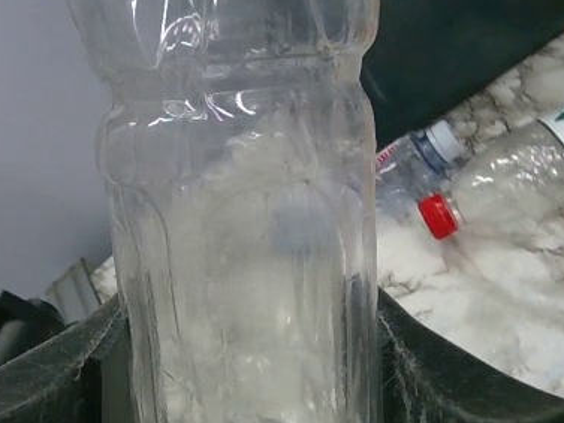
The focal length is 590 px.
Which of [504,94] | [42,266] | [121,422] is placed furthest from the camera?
[42,266]

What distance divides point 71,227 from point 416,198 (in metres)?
0.462

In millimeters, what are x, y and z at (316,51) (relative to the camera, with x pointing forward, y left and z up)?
(109, -6, 30)

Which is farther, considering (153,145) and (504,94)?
(504,94)

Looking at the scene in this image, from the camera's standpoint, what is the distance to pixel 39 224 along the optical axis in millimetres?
732

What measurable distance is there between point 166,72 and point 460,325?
0.335 m

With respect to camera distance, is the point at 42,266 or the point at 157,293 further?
the point at 42,266

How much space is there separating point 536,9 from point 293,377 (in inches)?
20.02

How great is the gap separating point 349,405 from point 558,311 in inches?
11.63

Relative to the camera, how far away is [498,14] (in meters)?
0.507

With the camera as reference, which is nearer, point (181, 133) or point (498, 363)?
point (181, 133)

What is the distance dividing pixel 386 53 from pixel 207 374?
438 mm

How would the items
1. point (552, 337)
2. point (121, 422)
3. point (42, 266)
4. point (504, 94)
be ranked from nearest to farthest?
point (121, 422) < point (552, 337) < point (504, 94) < point (42, 266)

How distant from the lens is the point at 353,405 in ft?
0.368

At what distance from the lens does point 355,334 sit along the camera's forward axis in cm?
11.5

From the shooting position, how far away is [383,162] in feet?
1.671

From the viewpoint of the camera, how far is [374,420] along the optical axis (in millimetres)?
102

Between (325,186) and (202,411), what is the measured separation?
48 millimetres

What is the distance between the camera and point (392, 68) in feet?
1.675

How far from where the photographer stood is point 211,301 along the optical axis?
10.8cm

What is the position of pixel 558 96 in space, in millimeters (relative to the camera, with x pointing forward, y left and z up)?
(493, -234, 97)

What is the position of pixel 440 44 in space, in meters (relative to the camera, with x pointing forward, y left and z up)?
(0.508, -0.138, 0.145)

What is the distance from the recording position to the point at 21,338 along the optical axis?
0.444m
